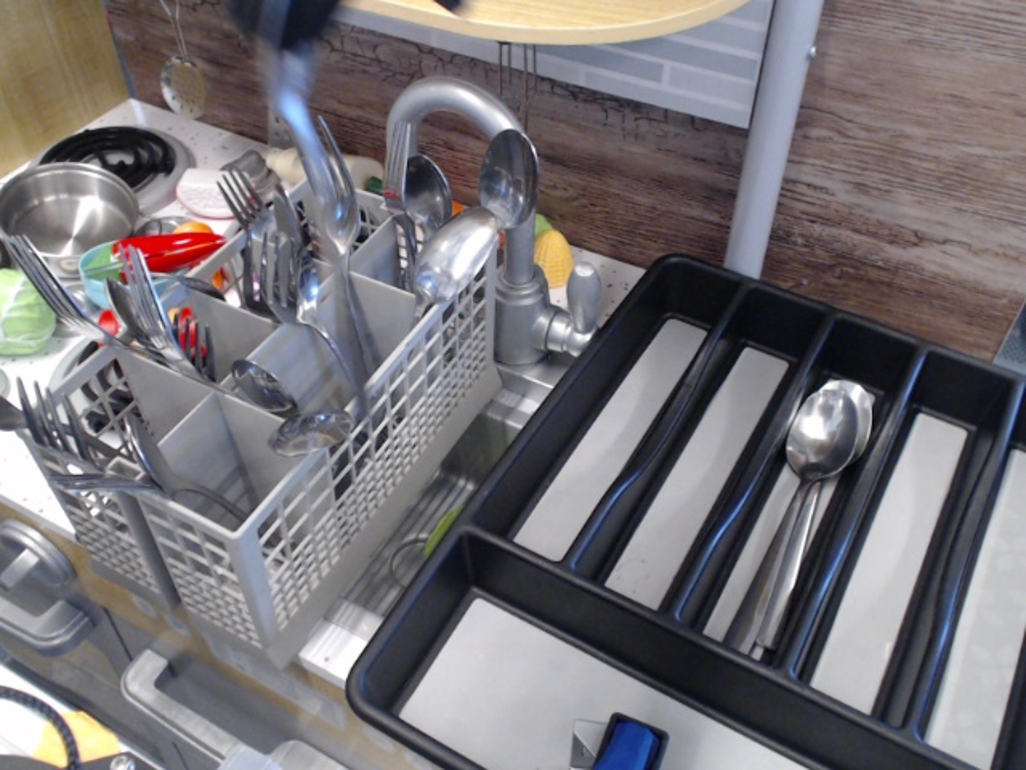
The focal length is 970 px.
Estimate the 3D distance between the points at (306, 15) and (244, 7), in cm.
2.4
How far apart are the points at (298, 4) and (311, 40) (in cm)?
1.1
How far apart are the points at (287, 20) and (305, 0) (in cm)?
0.9
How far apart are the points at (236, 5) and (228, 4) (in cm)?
0.3
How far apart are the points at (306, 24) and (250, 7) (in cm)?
2.6
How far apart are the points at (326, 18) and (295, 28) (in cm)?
1.0
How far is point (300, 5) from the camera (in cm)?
27.9
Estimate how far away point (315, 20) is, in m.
0.281
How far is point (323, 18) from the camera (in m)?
0.281
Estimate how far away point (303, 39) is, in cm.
28.5
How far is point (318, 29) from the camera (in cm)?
28.4
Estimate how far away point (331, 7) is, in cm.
27.9
